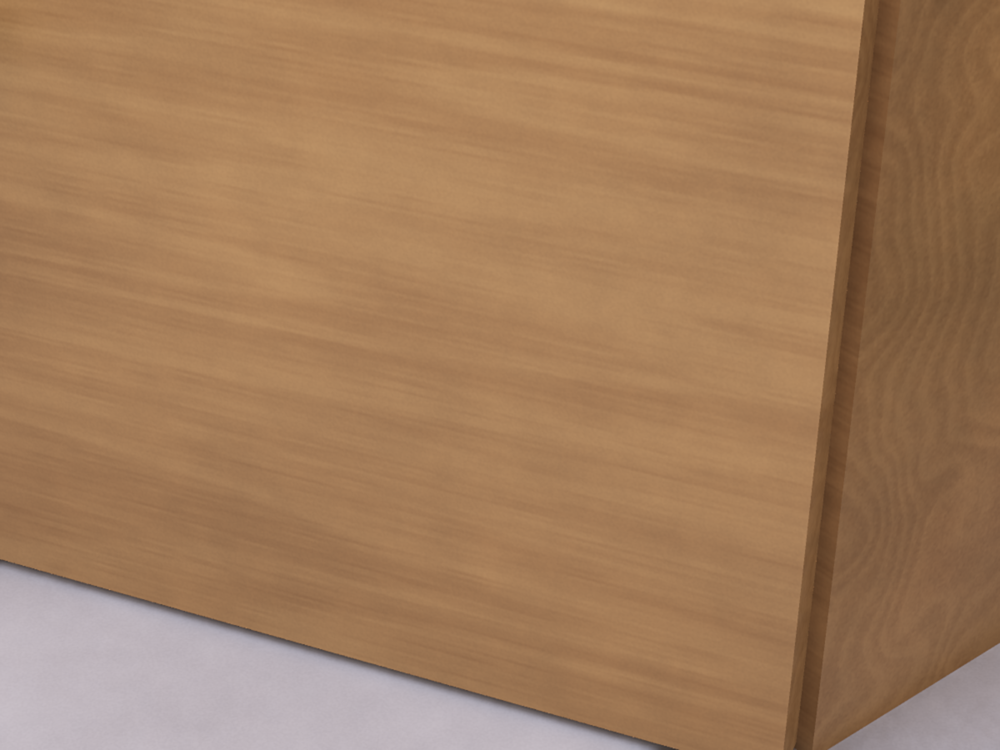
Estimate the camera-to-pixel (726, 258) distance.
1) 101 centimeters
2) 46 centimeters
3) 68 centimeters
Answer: 2
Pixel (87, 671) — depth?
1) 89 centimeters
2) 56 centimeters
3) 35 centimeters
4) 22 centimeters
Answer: 2
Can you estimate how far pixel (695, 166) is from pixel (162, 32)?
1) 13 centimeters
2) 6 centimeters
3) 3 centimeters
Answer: 1
